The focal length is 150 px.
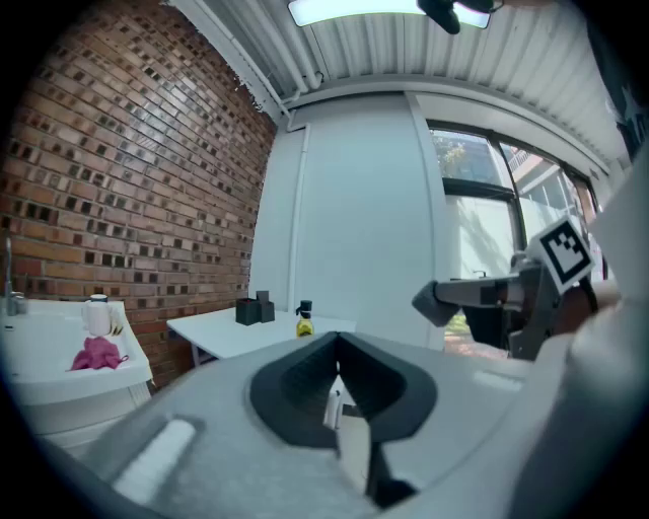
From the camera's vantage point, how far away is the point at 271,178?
1111 millimetres

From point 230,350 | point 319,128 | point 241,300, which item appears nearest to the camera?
point 230,350

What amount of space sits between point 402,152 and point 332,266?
888 millimetres

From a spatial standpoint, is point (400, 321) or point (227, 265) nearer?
point (400, 321)

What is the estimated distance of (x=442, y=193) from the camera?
731 millimetres

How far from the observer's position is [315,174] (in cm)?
100.2

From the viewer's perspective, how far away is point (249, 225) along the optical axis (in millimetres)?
1047

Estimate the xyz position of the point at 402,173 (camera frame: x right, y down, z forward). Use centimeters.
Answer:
(45.4, -52.9, 83.5)

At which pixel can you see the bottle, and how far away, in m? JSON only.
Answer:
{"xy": [304, 322], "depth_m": 0.374}

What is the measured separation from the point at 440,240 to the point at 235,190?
1.291 metres

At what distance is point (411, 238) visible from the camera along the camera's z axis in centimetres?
79.1

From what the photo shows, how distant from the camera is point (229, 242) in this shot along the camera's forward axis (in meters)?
0.886

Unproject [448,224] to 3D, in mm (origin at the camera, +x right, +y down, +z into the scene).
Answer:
(657, -185, 709)

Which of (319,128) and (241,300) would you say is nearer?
(241,300)

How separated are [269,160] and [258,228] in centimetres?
62.5

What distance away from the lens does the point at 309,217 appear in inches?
38.60

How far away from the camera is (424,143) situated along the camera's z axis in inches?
30.95

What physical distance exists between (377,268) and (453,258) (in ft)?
1.835

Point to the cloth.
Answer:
(97, 354)
